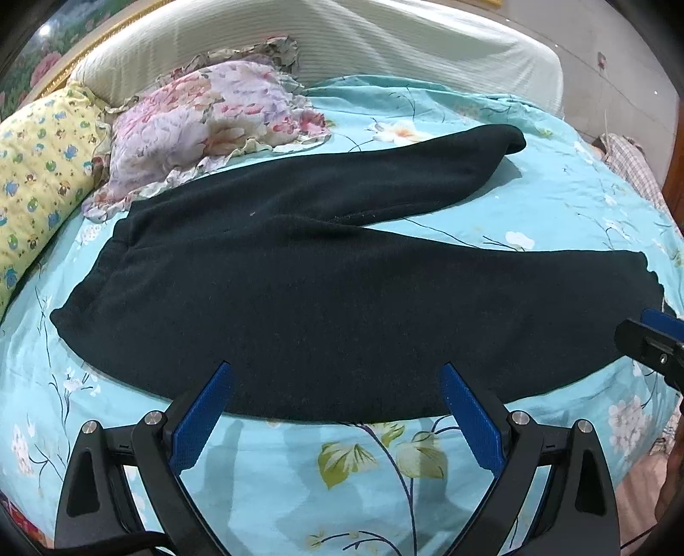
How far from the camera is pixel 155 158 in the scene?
0.325 m

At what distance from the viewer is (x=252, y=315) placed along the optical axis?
7.00 inches

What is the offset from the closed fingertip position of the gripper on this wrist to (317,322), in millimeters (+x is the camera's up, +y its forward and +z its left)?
(11, 41, 12)

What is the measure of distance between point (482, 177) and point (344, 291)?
0.234 m

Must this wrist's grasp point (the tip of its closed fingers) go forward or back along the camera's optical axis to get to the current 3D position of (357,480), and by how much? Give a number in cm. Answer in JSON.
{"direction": "back", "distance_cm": 2.3}

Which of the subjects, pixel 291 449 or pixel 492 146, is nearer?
pixel 291 449

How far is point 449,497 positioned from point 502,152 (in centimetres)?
35.7

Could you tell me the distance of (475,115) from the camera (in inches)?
17.41

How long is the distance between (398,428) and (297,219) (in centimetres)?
18.2

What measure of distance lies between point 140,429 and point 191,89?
514 mm

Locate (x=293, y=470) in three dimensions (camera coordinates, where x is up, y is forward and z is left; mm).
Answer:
(-96, 112, 23)

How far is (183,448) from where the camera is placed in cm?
6.2

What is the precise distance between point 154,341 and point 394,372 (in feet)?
0.581

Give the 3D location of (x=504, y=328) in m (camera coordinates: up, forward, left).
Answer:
(-0.029, 0.156, -0.117)

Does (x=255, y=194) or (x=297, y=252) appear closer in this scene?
(x=297, y=252)

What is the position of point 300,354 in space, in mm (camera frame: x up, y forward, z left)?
(-42, 158, 22)

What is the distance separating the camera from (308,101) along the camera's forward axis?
421 mm

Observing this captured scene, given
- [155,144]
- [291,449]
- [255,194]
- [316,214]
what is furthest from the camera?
[155,144]

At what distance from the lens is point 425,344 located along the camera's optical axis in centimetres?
15.6

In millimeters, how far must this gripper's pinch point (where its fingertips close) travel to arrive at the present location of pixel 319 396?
30

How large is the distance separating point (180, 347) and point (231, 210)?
161mm

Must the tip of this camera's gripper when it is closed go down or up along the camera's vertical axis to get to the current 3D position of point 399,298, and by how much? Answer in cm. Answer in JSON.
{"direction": "up", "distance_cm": 2.7}

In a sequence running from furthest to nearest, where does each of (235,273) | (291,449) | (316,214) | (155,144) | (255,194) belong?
(155,144), (255,194), (316,214), (235,273), (291,449)

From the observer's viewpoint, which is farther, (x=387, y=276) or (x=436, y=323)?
(x=387, y=276)

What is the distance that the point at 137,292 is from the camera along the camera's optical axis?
19.9 centimetres

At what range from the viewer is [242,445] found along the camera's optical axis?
0.122 metres

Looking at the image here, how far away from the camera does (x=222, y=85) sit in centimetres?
32.7
